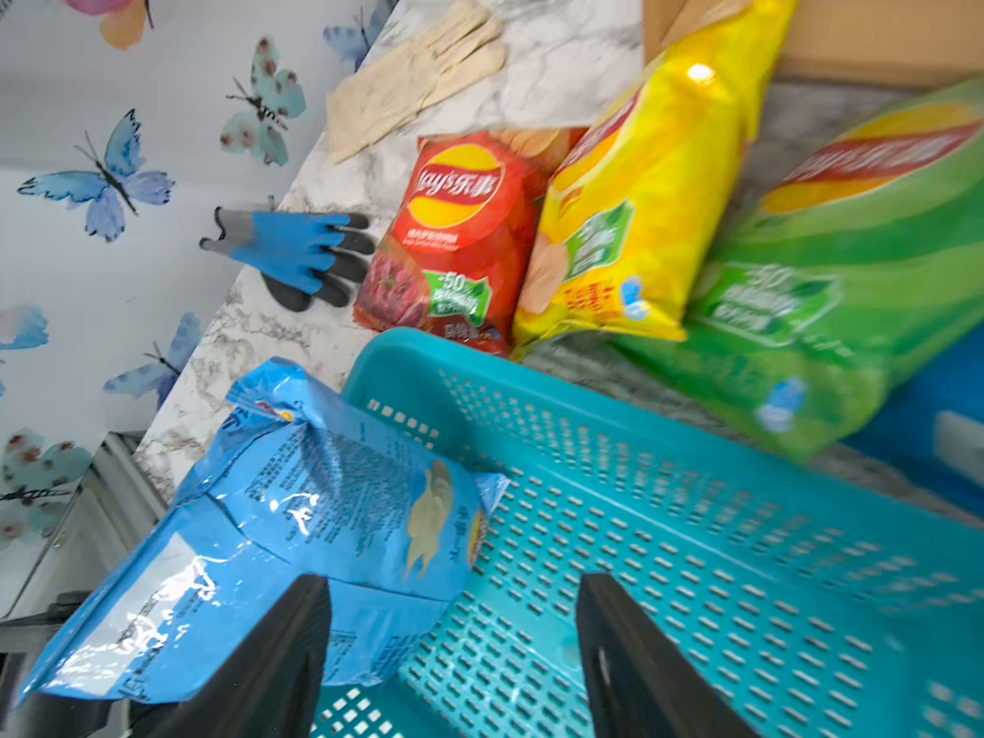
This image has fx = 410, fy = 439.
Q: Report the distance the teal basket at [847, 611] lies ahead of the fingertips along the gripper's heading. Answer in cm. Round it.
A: 8
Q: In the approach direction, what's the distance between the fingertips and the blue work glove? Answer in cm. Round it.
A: 41
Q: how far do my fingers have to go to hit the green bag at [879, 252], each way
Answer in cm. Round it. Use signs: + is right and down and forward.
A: [18, -5, 11]
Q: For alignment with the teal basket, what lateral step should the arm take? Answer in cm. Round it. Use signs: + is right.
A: 21
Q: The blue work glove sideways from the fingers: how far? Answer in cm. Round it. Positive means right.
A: -17
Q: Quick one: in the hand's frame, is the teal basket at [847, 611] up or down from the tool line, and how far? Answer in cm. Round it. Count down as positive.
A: 12
